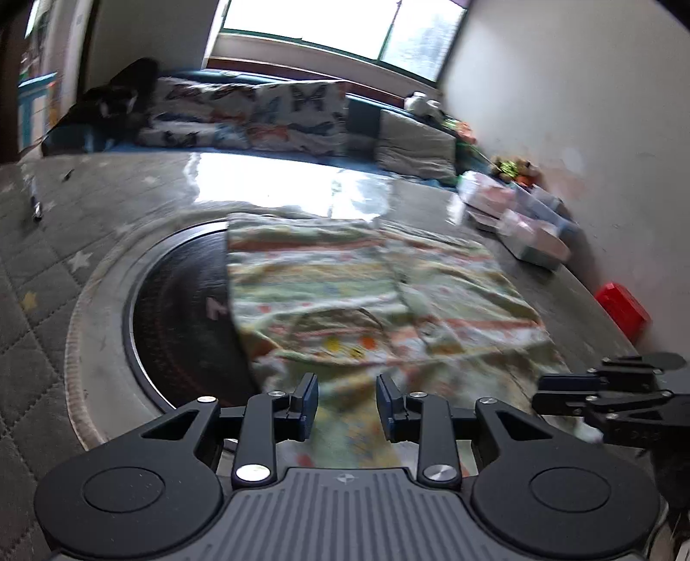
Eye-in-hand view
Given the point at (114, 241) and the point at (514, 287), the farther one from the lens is the point at (514, 287).
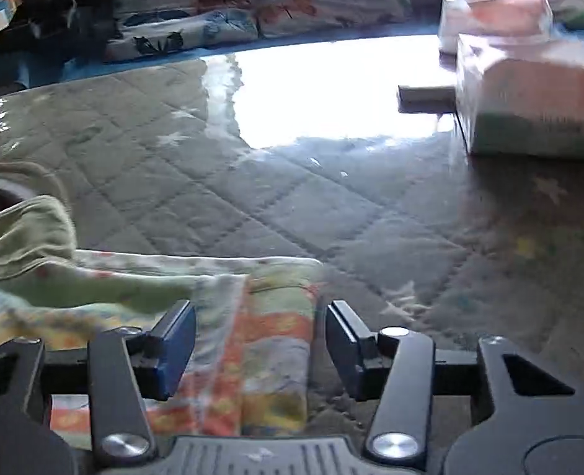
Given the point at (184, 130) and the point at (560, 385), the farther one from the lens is the point at (184, 130).
